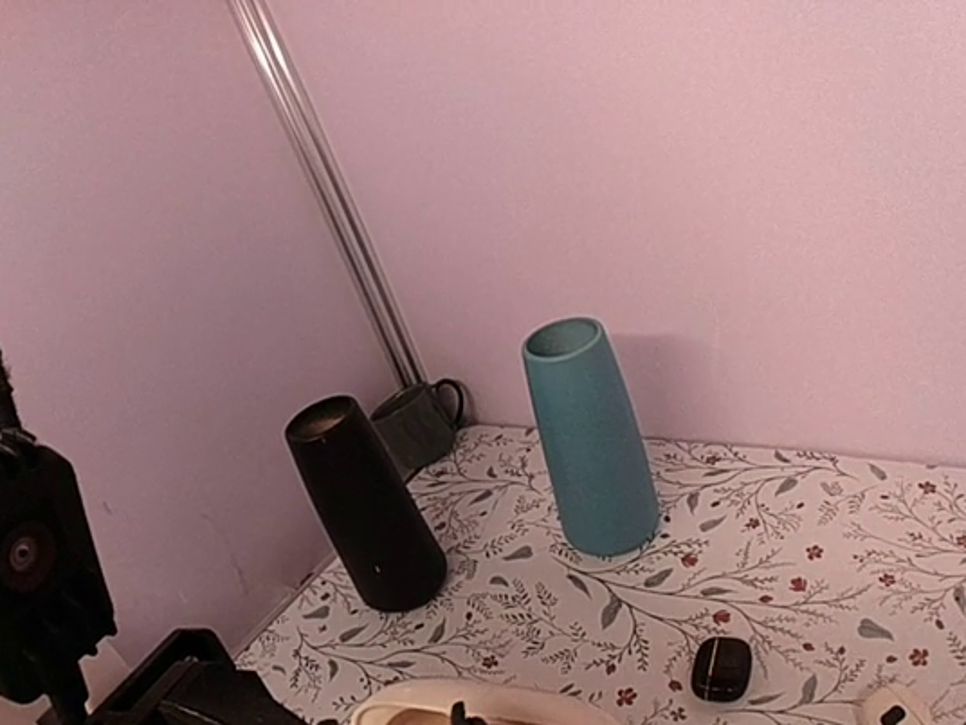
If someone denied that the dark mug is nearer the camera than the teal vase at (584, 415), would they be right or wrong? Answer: right
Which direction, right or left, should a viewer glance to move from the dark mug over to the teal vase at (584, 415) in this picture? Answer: right
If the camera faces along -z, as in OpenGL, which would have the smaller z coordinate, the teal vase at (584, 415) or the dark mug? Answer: the dark mug
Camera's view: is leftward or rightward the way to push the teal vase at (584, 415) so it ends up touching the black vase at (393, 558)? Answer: leftward
